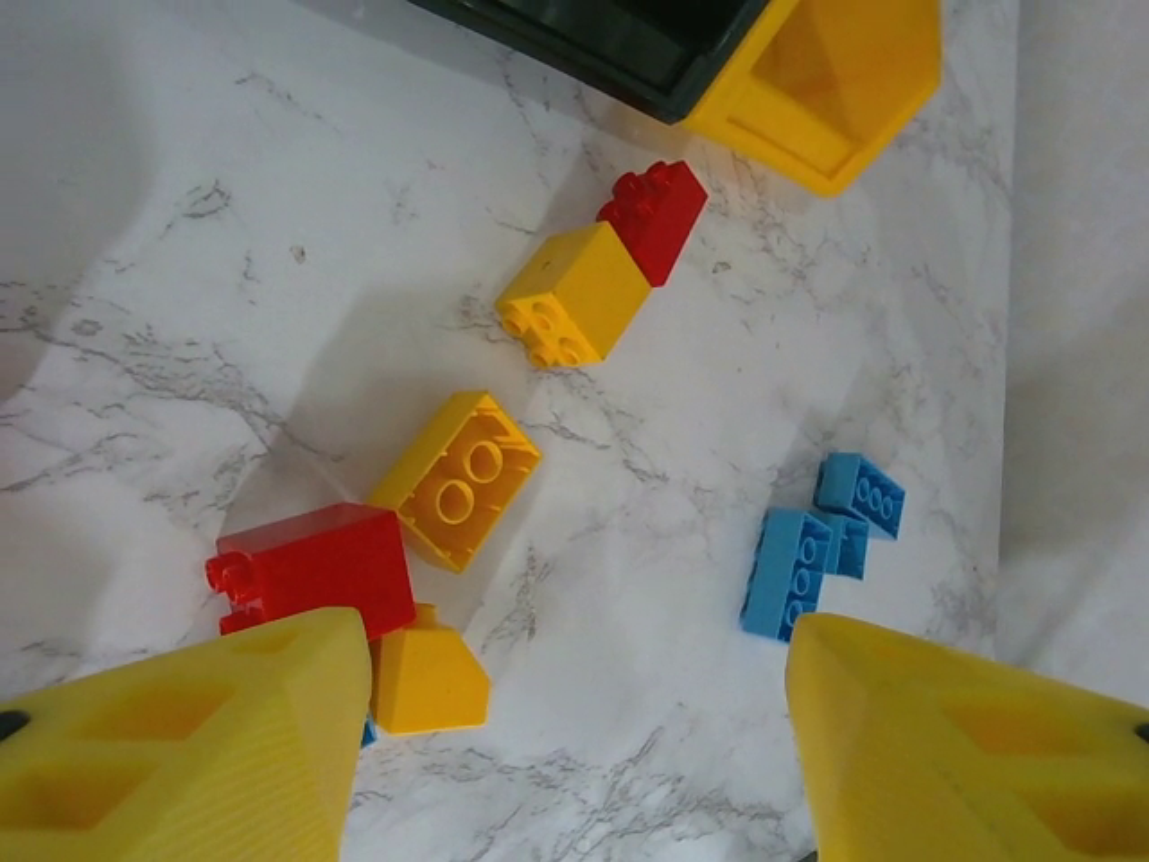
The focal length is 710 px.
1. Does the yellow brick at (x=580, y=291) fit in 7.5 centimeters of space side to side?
Yes.
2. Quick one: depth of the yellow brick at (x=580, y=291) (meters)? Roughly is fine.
0.23
